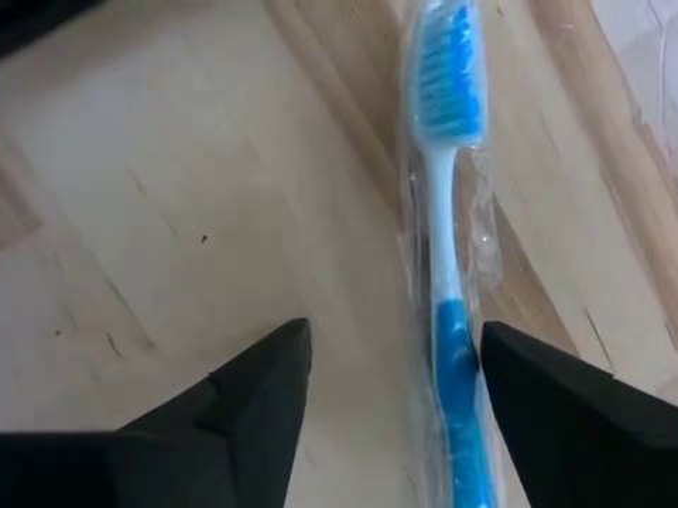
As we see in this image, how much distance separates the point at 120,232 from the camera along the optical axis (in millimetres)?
104

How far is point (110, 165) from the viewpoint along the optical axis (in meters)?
0.103

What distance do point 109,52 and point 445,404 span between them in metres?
0.110

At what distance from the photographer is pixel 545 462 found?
76 mm

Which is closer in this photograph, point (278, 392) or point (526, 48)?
point (278, 392)

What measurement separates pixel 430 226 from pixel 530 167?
0.029m

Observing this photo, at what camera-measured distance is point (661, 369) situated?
11.6 centimetres

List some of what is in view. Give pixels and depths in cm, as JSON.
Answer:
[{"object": "wrapped toothbrush", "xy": [448, 268], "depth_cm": 10.5}]

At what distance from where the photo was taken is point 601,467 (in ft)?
0.203

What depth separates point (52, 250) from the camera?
104mm

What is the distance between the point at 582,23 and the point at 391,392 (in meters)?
0.101

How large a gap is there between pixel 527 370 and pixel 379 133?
6.0 centimetres

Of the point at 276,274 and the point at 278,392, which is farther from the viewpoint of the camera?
the point at 276,274

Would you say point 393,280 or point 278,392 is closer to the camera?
point 278,392

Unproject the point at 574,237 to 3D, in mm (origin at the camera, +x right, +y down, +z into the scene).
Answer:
(59, -4, 112)

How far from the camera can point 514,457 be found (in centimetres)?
8.8

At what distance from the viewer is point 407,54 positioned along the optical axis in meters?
0.105

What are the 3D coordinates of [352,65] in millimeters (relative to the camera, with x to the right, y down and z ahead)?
(3, -43, 105)
